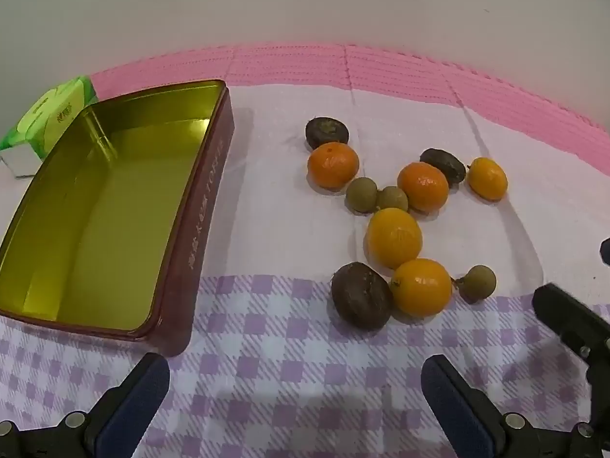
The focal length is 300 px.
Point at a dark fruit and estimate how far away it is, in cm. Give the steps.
Pixel: (361, 296)
Edges: (334, 275), (388, 319)
Size in the image = √((388 − 334)² + (319 − 275)²) = 70 px
True size ≈ 4.0 cm
Distance = focal length × true size / size in the image = 300 × 4.0 / 70 = 17.1 cm
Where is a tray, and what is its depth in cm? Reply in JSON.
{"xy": [103, 247], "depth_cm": 20.7}
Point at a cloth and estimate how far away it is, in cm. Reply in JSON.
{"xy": [294, 445], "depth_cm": 14.5}
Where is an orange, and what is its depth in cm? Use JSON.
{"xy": [394, 236], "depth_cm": 17.6}
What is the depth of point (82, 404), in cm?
15.3
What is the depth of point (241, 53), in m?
0.350
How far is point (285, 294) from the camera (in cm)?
18.5
